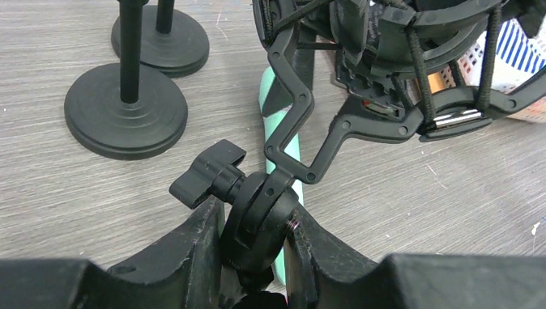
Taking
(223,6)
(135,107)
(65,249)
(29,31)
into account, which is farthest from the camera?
(223,6)

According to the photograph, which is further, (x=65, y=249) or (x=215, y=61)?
(x=215, y=61)

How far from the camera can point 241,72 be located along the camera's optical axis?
0.424 meters

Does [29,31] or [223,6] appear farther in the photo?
[223,6]

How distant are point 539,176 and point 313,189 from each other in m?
0.363

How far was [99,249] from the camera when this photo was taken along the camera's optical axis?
26.0 cm

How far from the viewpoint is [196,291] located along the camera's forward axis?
3.25 inches

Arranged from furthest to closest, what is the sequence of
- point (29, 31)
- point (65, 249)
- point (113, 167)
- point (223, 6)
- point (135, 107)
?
1. point (223, 6)
2. point (29, 31)
3. point (135, 107)
4. point (113, 167)
5. point (65, 249)

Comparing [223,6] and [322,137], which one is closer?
[322,137]

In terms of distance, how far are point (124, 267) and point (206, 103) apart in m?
0.317

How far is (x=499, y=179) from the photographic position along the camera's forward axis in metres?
0.472

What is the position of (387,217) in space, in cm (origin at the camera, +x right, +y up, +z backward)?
(12.0, -6.7, -37.2)

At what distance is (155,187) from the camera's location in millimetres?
304

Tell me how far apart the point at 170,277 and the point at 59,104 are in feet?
1.046

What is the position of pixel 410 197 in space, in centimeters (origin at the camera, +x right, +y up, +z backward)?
(15.5, -4.9, -40.1)

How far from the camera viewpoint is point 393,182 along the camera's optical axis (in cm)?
40.5

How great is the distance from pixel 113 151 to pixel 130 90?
0.057 meters

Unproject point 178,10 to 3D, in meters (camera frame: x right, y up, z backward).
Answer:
(-0.123, 0.187, -0.451)

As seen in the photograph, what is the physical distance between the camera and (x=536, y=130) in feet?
1.884

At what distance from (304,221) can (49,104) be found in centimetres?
30.3

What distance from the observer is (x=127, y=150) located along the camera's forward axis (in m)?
0.302

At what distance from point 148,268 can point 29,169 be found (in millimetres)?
267

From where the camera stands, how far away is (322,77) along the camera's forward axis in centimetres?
47.0
